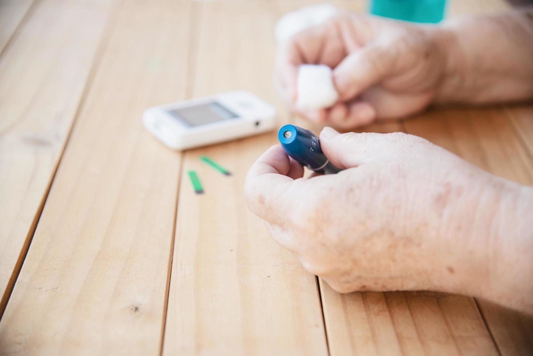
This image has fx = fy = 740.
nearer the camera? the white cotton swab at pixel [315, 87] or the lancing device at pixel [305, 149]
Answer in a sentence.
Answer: When the white cotton swab at pixel [315, 87] and the lancing device at pixel [305, 149] are compared by distance to the camera, the closer is the lancing device.
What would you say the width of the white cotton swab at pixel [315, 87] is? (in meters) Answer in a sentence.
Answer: The white cotton swab at pixel [315, 87] is roughly 0.030 m across.
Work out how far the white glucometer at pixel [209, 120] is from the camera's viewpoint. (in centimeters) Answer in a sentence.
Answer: The white glucometer at pixel [209, 120] appears at a camera distance of 49.8 cm.
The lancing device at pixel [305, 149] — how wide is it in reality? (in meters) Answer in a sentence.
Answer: To fit around the lancing device at pixel [305, 149], the fingers should spread 0.017 m.
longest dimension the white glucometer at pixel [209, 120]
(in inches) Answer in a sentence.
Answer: Judging from the image, the white glucometer at pixel [209, 120] is about 3.5 in long.
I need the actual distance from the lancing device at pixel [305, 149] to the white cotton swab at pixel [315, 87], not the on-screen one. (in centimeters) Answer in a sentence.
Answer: From the lancing device at pixel [305, 149] to the white cotton swab at pixel [315, 87] it is 10.7 cm.
